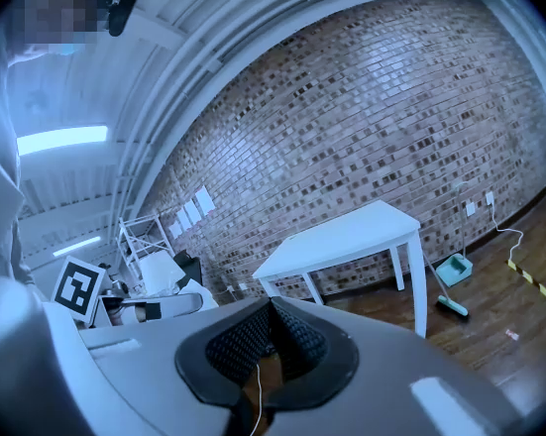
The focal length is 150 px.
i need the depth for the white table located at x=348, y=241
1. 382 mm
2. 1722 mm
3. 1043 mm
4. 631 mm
4
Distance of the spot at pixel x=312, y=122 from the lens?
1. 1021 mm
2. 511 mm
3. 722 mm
1
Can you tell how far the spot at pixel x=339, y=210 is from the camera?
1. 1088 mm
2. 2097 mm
1
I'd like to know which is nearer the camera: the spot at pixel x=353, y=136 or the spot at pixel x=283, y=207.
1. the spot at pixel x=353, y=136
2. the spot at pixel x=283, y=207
1
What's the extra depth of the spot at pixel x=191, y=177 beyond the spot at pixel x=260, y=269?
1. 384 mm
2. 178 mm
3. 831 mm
3
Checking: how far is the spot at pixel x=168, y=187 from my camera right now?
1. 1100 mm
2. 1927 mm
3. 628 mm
2
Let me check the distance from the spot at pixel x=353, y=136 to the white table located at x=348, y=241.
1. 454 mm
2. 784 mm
2
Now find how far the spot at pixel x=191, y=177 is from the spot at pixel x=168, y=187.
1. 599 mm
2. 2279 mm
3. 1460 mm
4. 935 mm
1
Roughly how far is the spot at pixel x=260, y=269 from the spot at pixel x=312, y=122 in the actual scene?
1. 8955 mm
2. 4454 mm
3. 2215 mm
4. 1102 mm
4
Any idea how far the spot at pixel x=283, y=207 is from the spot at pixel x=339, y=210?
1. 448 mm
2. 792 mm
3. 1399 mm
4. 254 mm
1
